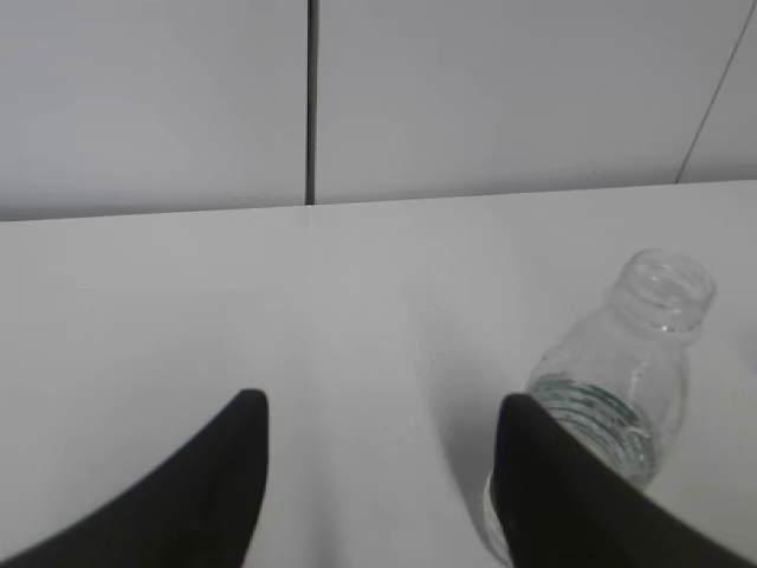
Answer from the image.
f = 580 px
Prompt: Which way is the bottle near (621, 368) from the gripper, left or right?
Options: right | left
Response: right

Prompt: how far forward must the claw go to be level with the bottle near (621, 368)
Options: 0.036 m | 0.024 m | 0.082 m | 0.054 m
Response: 0.082 m

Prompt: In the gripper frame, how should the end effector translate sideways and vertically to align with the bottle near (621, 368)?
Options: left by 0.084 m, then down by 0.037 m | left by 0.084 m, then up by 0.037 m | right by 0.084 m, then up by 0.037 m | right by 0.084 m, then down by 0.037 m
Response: right by 0.084 m, then down by 0.037 m

